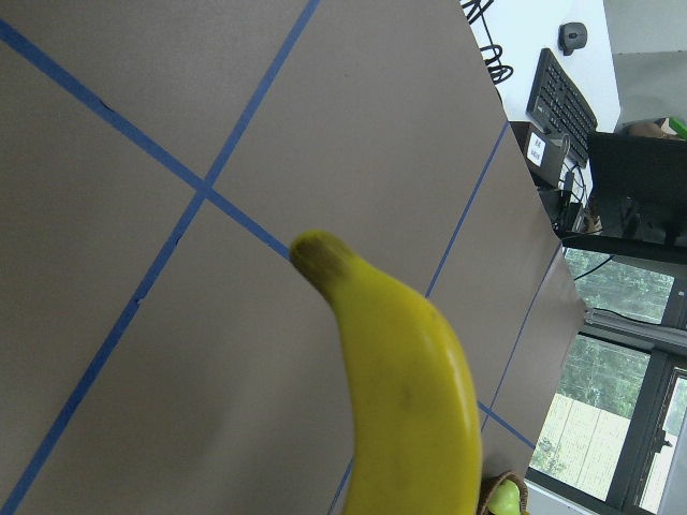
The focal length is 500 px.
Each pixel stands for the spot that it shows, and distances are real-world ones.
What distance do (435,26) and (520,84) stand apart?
497mm

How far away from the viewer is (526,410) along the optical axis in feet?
3.776

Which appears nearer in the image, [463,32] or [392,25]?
[392,25]

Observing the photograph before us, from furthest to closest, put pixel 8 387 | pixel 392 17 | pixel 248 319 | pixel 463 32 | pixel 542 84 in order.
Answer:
pixel 542 84 → pixel 463 32 → pixel 392 17 → pixel 248 319 → pixel 8 387

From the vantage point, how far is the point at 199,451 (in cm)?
46.3

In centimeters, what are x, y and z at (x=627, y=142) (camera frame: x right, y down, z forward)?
(54.4, -22.6, 95.4)

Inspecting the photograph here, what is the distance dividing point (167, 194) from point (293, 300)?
0.588 ft

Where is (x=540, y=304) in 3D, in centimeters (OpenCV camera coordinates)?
(42.6, 9.6, 107.9)

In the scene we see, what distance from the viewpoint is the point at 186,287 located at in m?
0.418

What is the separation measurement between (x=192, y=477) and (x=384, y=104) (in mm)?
432

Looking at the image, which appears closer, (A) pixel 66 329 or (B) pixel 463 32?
(A) pixel 66 329

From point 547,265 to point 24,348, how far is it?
0.979 metres

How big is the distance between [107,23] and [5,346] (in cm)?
22.5

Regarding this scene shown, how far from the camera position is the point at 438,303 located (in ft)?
2.445

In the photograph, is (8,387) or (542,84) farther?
(542,84)

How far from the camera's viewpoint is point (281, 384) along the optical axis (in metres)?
0.528

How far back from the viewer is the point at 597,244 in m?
1.151

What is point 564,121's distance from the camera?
1203 millimetres

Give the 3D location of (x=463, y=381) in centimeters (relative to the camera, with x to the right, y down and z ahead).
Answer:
(3.6, 3.7, 15.2)

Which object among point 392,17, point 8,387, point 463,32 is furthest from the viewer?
point 463,32

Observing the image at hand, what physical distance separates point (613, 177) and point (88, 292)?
1.044 meters

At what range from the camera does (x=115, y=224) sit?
363mm

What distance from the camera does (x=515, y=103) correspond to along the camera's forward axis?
3.362ft
